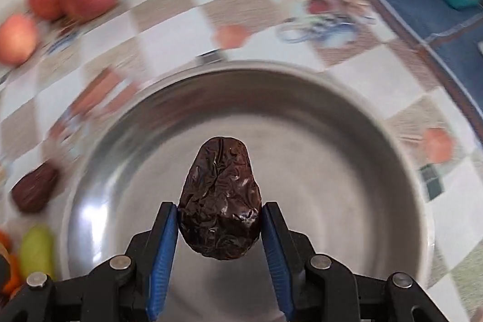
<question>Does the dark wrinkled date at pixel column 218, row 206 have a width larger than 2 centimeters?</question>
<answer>Yes</answer>
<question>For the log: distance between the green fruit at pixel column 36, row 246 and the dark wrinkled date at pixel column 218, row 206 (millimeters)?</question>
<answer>The distance is about 151 millimeters.</answer>
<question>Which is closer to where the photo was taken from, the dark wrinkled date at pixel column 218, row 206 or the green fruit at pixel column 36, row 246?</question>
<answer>I'd say the dark wrinkled date.</answer>
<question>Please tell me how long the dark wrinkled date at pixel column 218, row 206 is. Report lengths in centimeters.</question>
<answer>Looks like 5.6 centimeters.</answer>
